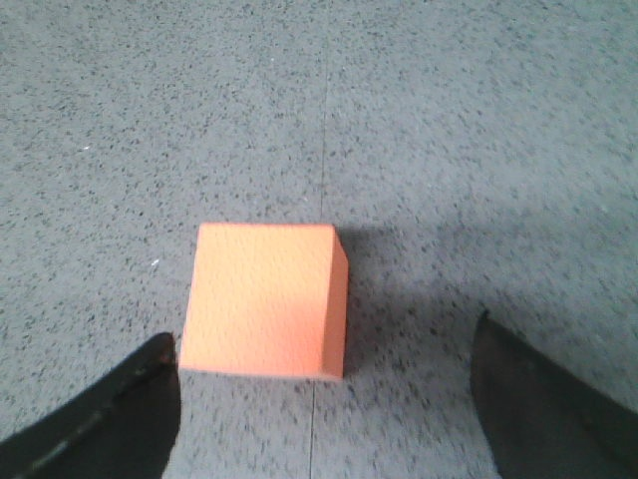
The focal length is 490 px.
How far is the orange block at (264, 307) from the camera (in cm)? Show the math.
Actual size ≈ 6.2 cm
Opposite edges: (260, 374), (269, 224)
Size in pixels = √((269 - 260)² + (374 - 224)²) = 150 px
Distance = focal length × actual size / size in pixels = 490 × 6.2 / 150 = 20.3 cm
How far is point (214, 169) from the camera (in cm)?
29.9
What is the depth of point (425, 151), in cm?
28.3
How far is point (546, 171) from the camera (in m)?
0.27
